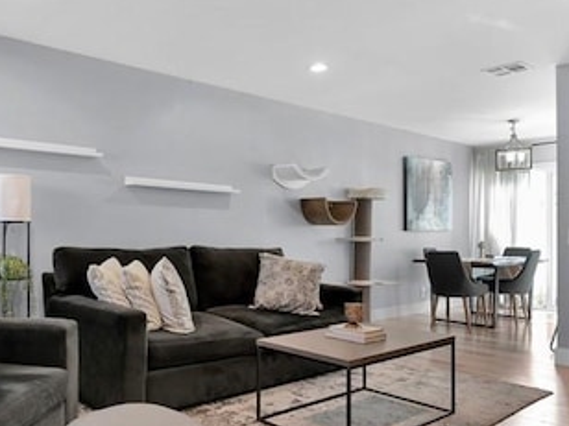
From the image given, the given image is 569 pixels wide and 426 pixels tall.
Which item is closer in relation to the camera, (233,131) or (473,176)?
(233,131)

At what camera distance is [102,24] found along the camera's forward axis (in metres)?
3.41

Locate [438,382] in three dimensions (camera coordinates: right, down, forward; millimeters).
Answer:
(1026, 1184, 3986)

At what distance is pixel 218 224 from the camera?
495cm

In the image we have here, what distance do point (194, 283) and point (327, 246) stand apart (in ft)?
7.81

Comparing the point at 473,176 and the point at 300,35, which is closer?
the point at 300,35

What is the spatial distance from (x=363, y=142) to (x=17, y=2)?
4495 millimetres

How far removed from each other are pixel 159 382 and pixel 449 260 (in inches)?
160

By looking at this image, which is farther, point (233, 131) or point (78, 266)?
point (233, 131)

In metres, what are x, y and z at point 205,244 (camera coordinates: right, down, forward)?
(-0.73, 0.28, 4.83)

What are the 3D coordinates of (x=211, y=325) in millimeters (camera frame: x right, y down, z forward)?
(-484, 728, 3448)

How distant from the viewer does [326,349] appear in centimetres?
283

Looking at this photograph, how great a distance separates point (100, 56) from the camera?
3.99 meters

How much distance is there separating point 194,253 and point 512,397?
2.34 m

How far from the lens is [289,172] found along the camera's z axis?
557 centimetres

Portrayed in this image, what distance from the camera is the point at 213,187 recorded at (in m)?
4.76

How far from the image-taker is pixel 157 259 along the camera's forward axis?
3833 mm

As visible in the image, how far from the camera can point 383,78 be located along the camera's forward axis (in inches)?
198

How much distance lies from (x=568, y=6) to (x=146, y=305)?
311 centimetres

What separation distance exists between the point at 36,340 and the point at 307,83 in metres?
3.53

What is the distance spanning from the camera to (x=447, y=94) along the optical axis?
567cm

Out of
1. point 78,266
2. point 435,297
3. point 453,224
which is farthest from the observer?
point 453,224

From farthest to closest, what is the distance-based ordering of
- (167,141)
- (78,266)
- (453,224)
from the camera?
(453,224) → (167,141) → (78,266)
